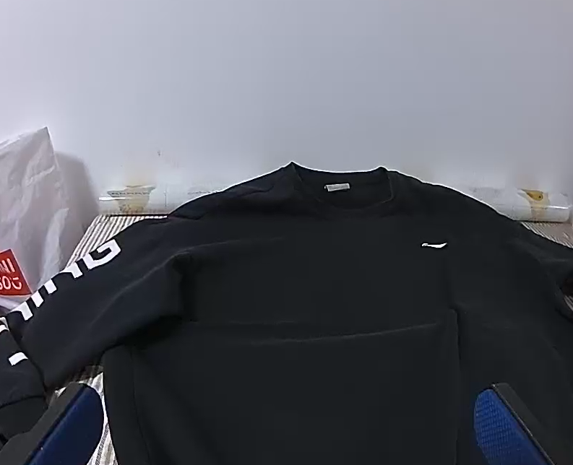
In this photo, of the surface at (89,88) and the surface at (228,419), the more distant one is the surface at (89,88).
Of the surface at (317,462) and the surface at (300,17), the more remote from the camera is the surface at (300,17).
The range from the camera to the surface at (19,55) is 61.9cm.
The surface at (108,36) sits 62.6cm from the camera.
